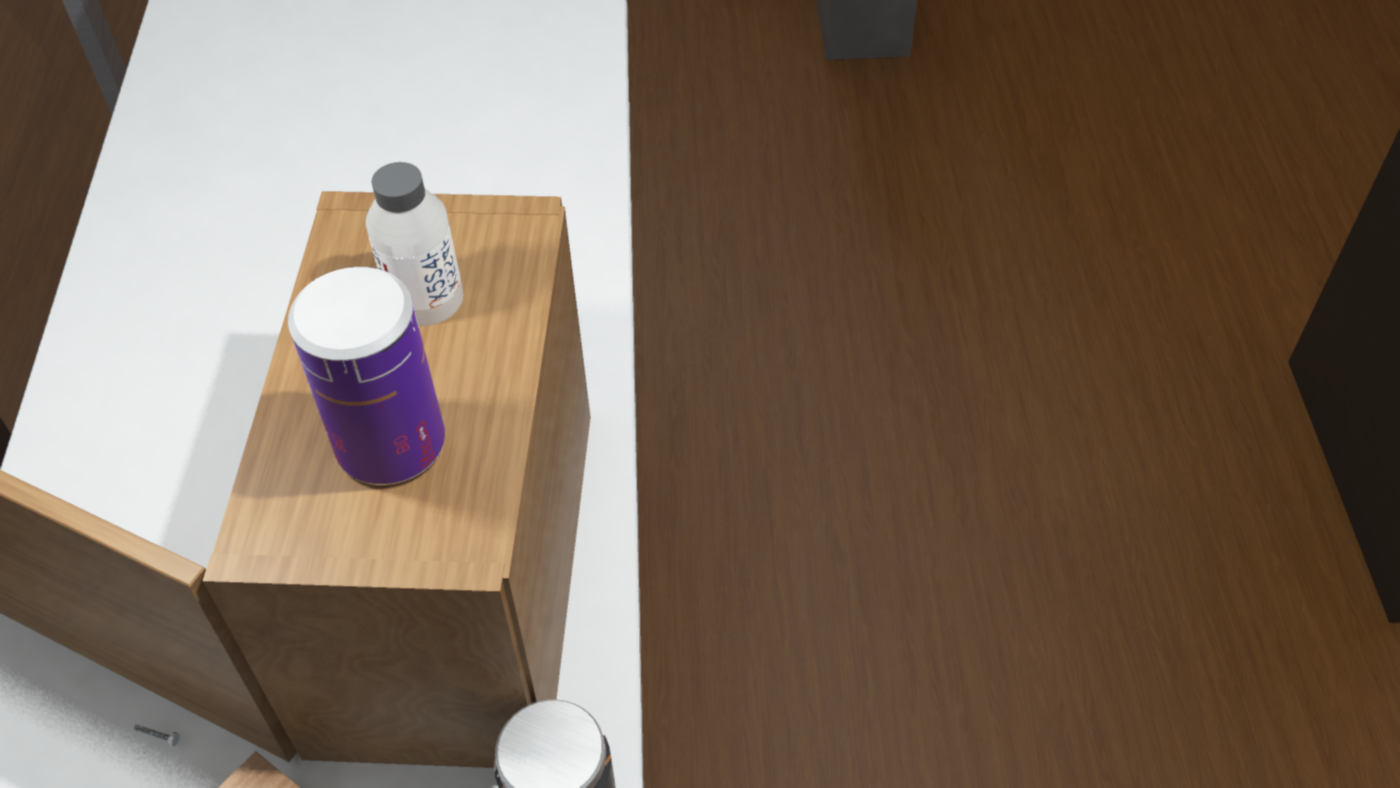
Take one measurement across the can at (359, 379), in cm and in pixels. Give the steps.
True size ~ 6.4 cm
Edges: (313, 395), (426, 357)
Size in pixels = sqrt((426 - 313)**2 + (395 - 357)**2) = 119 px
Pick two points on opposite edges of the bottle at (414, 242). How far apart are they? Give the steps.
True size ~ 4.7 cm
Edges: (374, 253), (450, 233)
Size in pixels = sqrt((450 - 374)**2 + (253 - 233)**2) = 79 px
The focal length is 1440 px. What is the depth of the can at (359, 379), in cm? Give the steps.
Depth = focal length * true size / size in pixels = 1440 * 6.4 / 119 = 77.4 cm
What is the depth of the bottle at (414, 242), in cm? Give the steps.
Depth = focal length * true size / size in pixels = 1440 * 4.7 / 79 = 85.7 cm
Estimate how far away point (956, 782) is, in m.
1.933
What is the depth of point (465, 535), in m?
0.821
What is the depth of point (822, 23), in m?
2.906
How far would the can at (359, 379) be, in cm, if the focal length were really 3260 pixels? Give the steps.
Depth = focal length * true size / size in pixels = 3260 * 6.4 / 119 = 175.3 cm
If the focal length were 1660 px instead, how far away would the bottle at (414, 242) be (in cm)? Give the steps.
Depth = focal length * true size / size in pixels = 1660 * 4.7 / 79 = 98.8 cm
